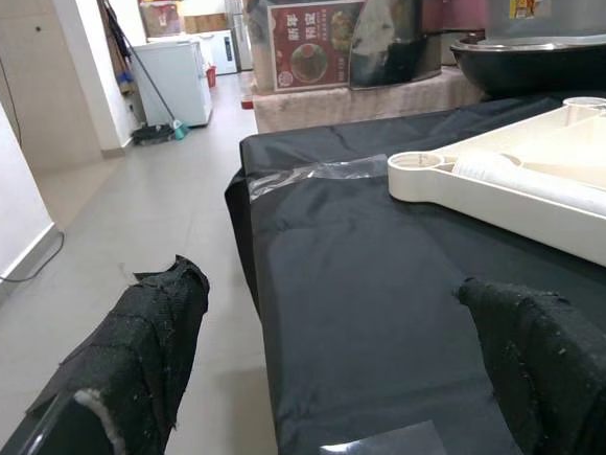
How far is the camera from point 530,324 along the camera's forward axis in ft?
0.252

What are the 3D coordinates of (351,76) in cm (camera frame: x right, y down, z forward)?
(11.5, -35.8, 101.1)

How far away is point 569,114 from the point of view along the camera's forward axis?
523 millimetres

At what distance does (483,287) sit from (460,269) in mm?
223

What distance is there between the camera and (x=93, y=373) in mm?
62

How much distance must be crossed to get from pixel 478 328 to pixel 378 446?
119mm

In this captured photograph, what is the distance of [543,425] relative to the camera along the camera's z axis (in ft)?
0.235

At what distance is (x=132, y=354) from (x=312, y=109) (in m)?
1.010

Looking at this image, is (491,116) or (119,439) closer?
(119,439)

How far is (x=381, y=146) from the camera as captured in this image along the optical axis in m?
0.576

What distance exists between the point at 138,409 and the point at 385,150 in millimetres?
526

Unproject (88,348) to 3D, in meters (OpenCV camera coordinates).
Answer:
(-0.034, 0.019, 0.068)

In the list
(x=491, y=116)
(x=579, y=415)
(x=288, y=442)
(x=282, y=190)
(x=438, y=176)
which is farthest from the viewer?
(x=491, y=116)

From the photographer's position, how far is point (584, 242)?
0.286 m

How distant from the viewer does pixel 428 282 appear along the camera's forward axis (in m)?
0.296

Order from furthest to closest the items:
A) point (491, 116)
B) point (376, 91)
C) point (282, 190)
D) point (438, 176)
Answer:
point (376, 91)
point (491, 116)
point (282, 190)
point (438, 176)

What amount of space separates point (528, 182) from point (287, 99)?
0.759 metres

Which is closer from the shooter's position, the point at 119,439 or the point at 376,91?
the point at 119,439

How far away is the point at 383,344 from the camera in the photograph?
248 millimetres

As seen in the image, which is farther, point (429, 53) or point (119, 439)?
point (429, 53)

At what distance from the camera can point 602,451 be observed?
62 mm

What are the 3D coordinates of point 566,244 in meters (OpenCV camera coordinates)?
(0.188, 0.012, 0.298)

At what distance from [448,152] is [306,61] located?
681mm
